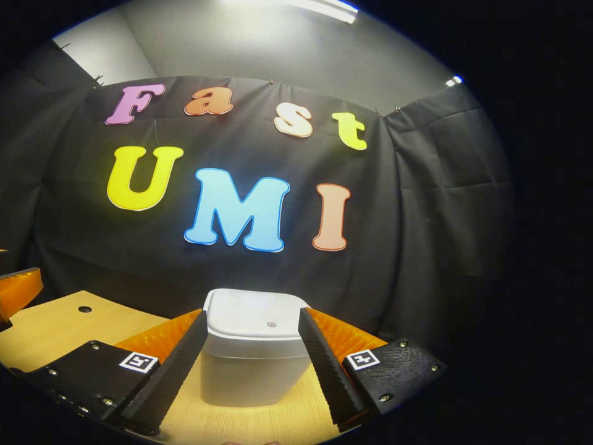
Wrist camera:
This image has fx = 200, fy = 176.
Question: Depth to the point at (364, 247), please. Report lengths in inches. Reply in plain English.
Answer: The range from the camera to the point at (364, 247) is 32.5 in.

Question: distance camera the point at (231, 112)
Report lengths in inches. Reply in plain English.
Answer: From where the picture was taken, the point at (231, 112) is about 26.6 in away.

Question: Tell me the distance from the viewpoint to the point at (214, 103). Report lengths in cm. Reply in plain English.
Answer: Seen from the camera, the point at (214, 103) lies at a depth of 65.0 cm.

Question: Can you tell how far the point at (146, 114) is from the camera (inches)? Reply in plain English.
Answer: The depth of the point at (146, 114) is 20.9 in.

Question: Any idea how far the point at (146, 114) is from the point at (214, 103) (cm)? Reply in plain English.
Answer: Measured point to point, the point at (146, 114) and the point at (214, 103) are 31.0 cm apart.

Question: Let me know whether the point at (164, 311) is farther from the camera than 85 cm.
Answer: No.

